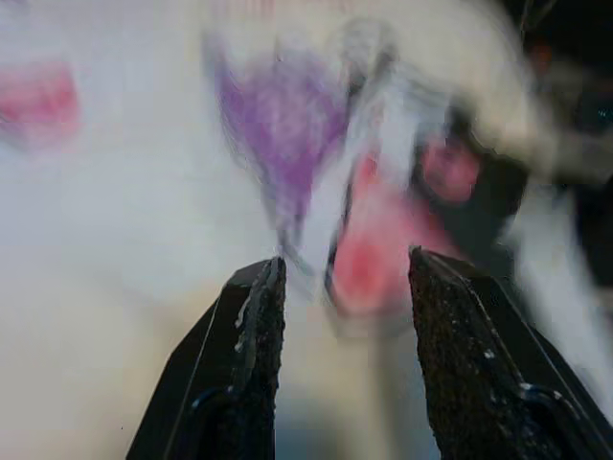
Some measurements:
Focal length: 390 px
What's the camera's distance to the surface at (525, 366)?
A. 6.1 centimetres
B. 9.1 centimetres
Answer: A.
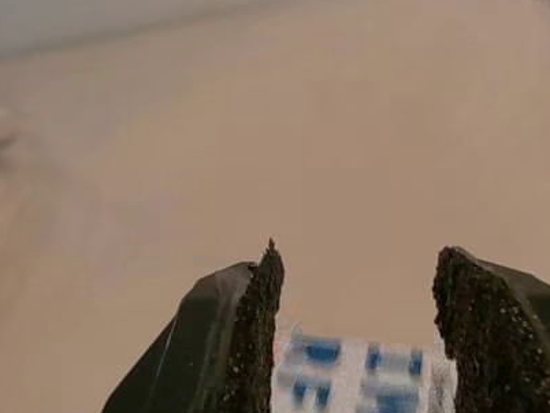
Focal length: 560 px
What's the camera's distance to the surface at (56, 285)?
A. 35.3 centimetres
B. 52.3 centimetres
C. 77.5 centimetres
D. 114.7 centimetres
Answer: B.
